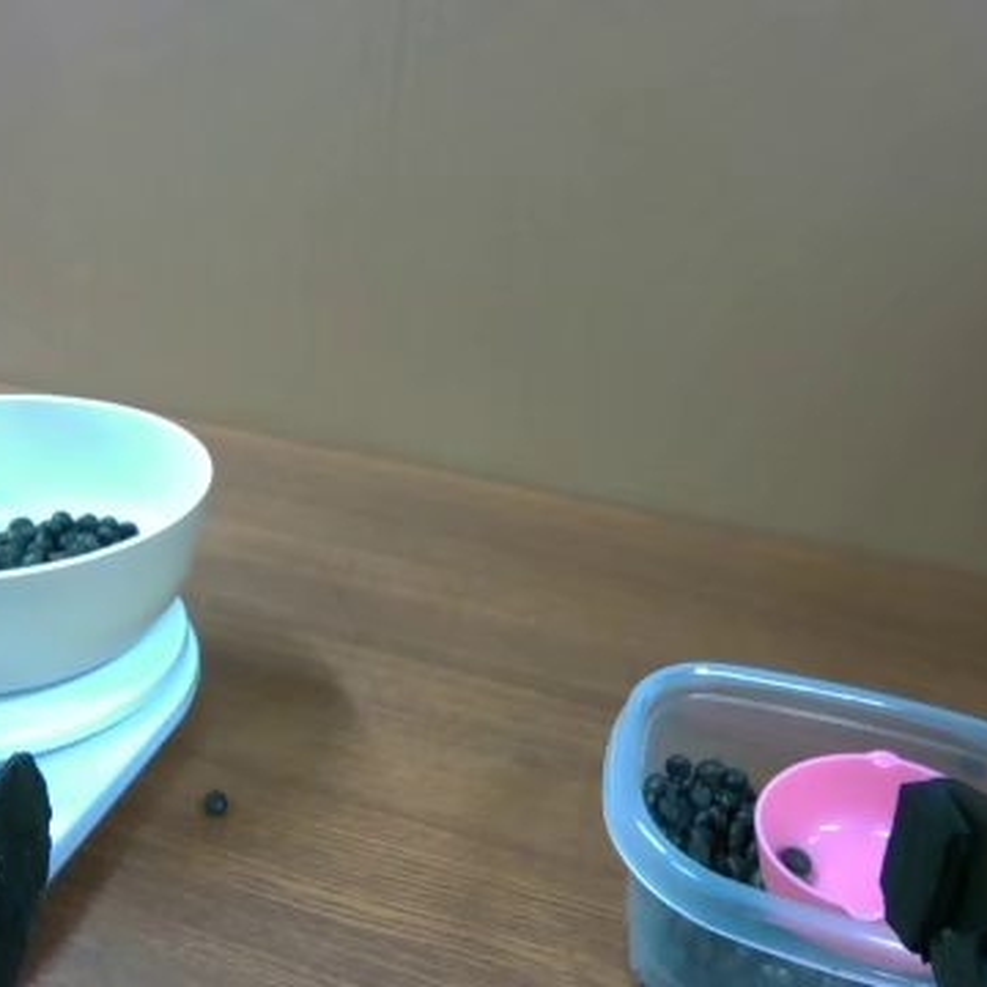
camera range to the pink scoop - 295 millimetres
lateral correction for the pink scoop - right
